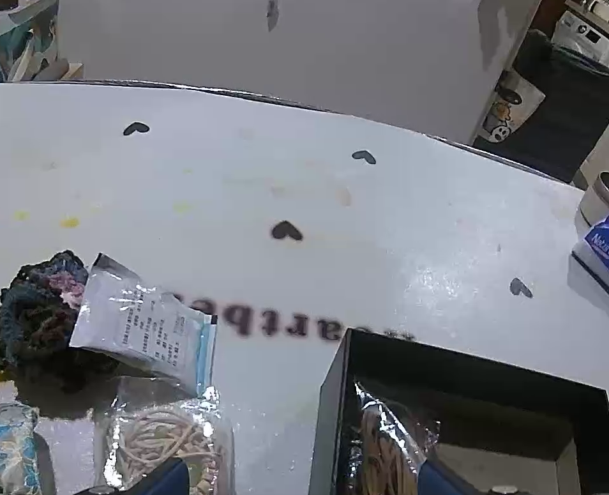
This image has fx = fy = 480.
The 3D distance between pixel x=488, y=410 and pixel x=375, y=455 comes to 10.4 cm.
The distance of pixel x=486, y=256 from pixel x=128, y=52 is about 105.5 cm.
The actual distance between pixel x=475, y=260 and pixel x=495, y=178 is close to 18.5 cm.
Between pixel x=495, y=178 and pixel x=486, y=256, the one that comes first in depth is pixel x=486, y=256.
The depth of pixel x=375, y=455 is 24.0 cm.
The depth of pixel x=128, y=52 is 111.5 cm.
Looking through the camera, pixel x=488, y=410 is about 29.5 cm away.
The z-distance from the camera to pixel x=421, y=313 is 38.1 cm.
